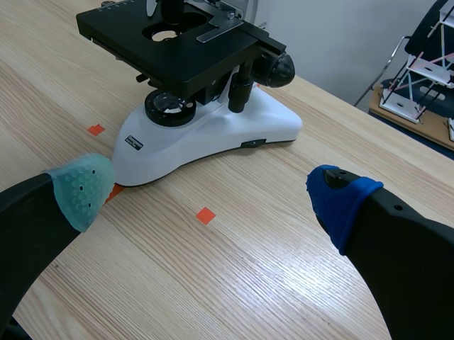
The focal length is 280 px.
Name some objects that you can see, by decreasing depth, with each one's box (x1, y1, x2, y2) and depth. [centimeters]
- black chair: [354, 0, 454, 106], 103.2 cm
- white metal rack: [380, 0, 454, 124], 99.3 cm
- orange tape square: [87, 124, 105, 136], 41.6 cm
- orange tape square: [104, 184, 125, 204], 36.2 cm
- orange tape square: [196, 207, 216, 225], 36.1 cm
- white and black microscope: [77, 0, 302, 186], 24.6 cm

